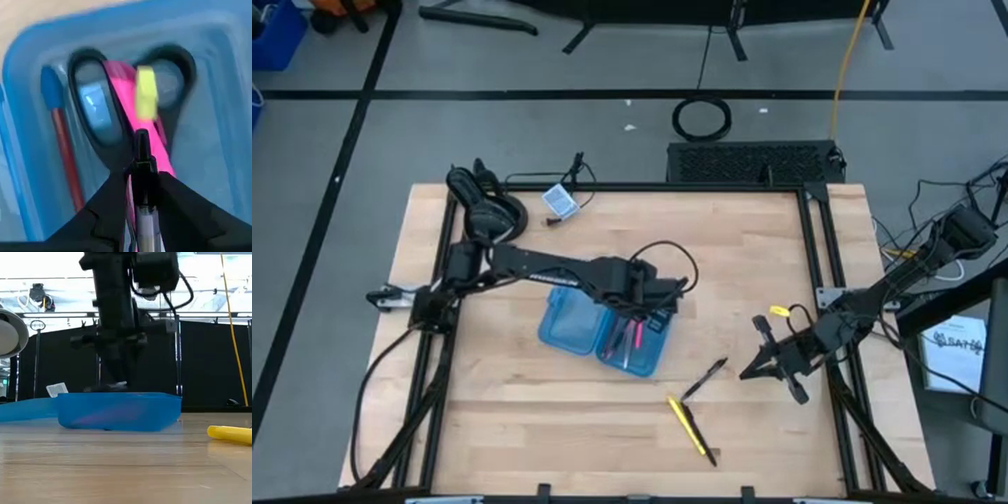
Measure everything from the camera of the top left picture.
the pink pen at (122, 85) camera depth:
5.5 inches.
depth reading for the blue-capped pen at (56, 106):
6.2 inches.
farthest of pixel (228, 86) and pixel (183, 229):
Pixel (228, 86).
pixel (39, 196) depth:
6.4 inches.
the pink pen at (122, 85) / the blue-capped pen at (56, 106) distance:
1.7 inches.
pixel (118, 124) range from camera:
6.0 inches.
